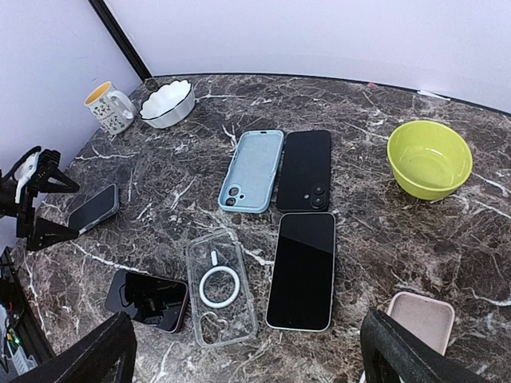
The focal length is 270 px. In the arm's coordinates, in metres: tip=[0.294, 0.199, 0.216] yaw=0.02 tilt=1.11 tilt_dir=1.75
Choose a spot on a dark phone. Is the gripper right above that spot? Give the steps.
Dark phone: at (302, 279)
Going straight down, the gripper lands at: (307, 352)
Gap right in the image ≈ 0.001 m
Gap up in the image ≈ 0.083 m
Image right, in the arm's axes = (cos(yaw), sin(yaw)) = (cos(0.02), sin(0.02)) = (1.000, 0.020)
Image up, in the arm's axes = (-sin(yaw), cos(yaw)) = (-0.020, 1.000)
Move = gap right × image right + gap up × image up = 0.001 × (1.000, 0.020) + 0.083 × (-0.020, 1.000) = (-0.001, 0.083) m
Goal = tip + move = (0.294, 0.199) + (-0.001, 0.083) = (0.293, 0.282) m
Length of the move = √((-0.001)² + 0.083²) = 0.083 m
Lined up (within 0.02 m)? 0.083 ≥ 0.02, so no
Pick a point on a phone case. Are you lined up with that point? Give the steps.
Phone case: at (245, 193)
Going straight down, the gripper lands at: (307, 352)
Gap right in the image ≈ -0.069 m
Gap up in the image ≈ 0.222 m
Image right, in the arm's axes = (cos(yaw), sin(yaw)) = (cos(0.02), sin(0.02)) = (1.000, 0.020)
Image up, in the arm's axes = (-sin(yaw), cos(yaw)) = (-0.020, 1.000)
Move = gap right × image right + gap up × image up = -0.069 × (1.000, 0.020) + 0.222 × (-0.020, 1.000) = (-0.073, 0.221) m
Goal = tip + move = (0.294, 0.199) + (-0.073, 0.221) = (0.221, 0.420) m
Length of the move = √((-0.073)² + 0.221²) = 0.233 m
Lined up (within 0.02 m)? 0.233 ≥ 0.02, so no
